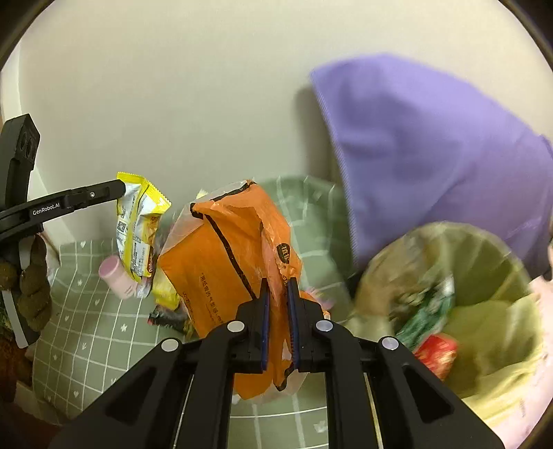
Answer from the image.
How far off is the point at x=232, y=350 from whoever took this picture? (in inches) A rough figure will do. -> 3 inches
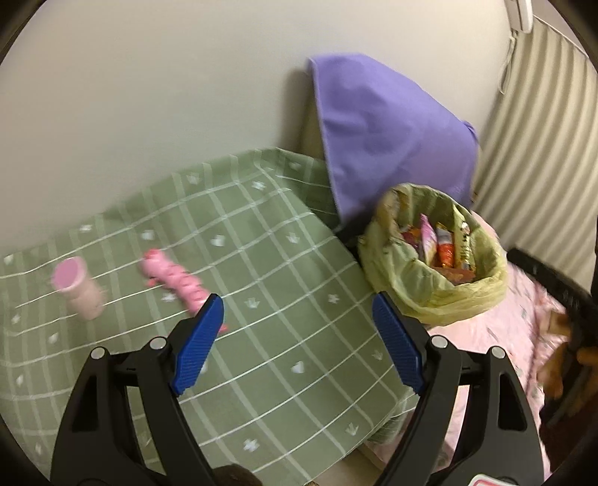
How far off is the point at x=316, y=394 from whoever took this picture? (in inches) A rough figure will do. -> 8 inches
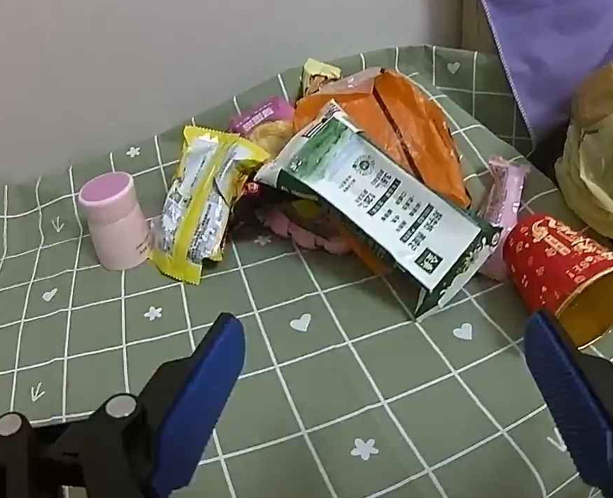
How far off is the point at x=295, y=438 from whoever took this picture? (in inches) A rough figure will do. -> 9 inches
